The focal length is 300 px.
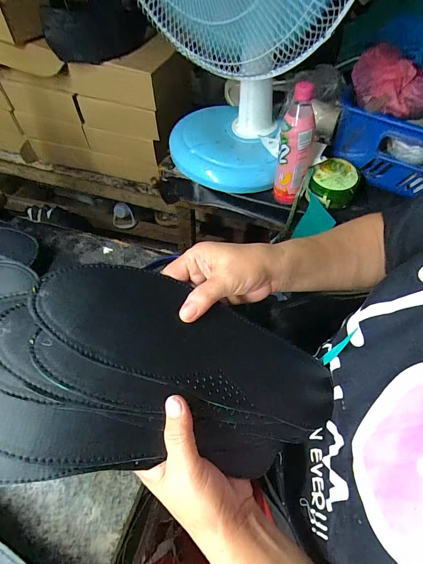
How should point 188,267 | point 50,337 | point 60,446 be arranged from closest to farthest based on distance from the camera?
point 60,446
point 50,337
point 188,267

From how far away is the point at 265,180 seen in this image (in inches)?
25.88

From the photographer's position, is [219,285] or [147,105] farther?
[147,105]

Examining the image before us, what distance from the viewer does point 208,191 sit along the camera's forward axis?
0.69m

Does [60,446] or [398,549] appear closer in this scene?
[398,549]

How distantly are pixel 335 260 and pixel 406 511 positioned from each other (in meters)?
0.24

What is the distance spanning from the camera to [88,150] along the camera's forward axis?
37.41 inches

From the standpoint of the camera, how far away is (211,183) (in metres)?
0.66

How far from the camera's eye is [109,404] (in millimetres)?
223

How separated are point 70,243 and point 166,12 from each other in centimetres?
43.8

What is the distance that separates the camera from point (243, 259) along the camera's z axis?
0.28 metres

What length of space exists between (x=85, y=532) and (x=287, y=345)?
0.23 m

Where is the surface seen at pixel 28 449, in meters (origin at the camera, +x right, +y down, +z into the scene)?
(-0.121, 0.112, 0.204)

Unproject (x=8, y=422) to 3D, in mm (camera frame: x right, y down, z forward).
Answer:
(-137, 96, 211)

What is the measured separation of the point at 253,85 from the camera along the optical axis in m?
0.59

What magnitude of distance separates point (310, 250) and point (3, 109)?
1.05m

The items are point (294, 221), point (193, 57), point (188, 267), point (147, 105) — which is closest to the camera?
point (188, 267)

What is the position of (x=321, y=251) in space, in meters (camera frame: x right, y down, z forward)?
(0.120, -0.032, 0.323)

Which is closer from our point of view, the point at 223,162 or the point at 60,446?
the point at 60,446

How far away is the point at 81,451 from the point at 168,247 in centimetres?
102.9

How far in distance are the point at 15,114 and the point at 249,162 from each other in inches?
29.16

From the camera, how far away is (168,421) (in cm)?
22.0

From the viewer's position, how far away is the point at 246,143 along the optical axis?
69.9 cm
